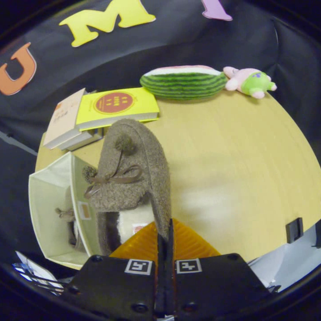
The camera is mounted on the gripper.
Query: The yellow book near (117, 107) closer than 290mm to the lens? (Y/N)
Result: N
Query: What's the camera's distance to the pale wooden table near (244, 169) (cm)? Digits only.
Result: 34.6
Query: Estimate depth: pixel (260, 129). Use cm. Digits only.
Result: 38.2
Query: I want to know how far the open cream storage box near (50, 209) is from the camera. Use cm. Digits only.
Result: 31.0
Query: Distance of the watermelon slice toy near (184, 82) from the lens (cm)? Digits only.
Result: 38.5
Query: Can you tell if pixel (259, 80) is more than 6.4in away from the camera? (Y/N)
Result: Y
